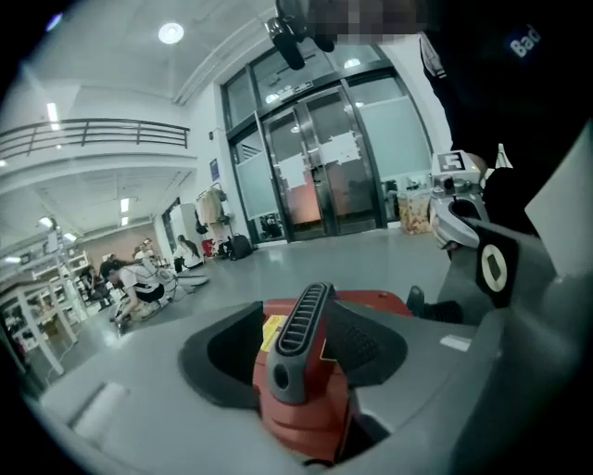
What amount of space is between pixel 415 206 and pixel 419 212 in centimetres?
8.6

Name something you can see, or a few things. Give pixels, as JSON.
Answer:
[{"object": "ribbed black handle", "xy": [304, 332]}]

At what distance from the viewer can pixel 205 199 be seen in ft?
7.66

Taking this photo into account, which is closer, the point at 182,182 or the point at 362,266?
the point at 362,266

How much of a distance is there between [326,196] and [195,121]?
12.819 feet

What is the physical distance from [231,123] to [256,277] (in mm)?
3477

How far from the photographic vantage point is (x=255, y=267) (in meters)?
1.71

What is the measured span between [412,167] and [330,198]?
1.32 metres

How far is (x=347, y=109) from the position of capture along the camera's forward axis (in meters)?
1.60

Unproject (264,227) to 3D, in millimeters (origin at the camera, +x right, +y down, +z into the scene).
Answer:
(-687, -155, 2961)

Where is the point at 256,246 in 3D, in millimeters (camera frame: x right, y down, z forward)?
(-862, 244, 2921)

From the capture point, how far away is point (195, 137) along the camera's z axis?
2.66 m

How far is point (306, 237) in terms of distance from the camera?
2484mm

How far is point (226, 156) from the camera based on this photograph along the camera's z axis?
2.58 m

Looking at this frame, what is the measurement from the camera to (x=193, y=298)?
1.16m

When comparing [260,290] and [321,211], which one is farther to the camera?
[321,211]

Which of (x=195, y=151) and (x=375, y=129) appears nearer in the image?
(x=375, y=129)

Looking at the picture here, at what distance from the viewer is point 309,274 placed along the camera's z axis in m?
1.19
